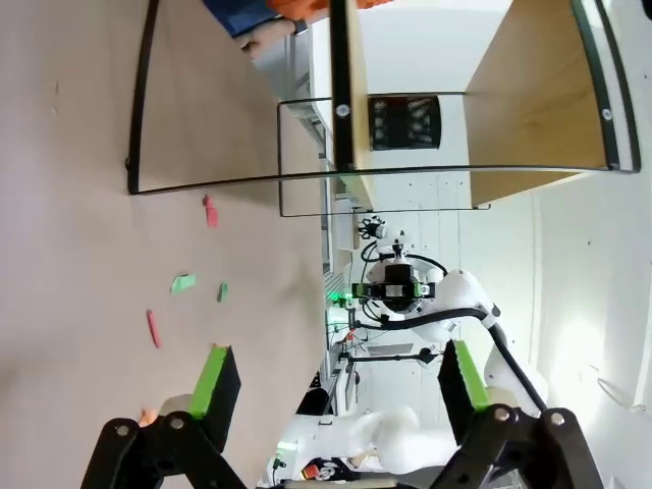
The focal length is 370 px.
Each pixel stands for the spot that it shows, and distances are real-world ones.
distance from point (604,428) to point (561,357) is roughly 105 cm
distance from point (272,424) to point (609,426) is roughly 289 cm
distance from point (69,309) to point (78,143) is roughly 10 cm
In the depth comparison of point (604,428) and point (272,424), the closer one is point (272,424).
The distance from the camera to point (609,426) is 206 cm.
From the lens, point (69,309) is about 17 cm away.
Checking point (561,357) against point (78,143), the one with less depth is point (78,143).
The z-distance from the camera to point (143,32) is 23 cm.
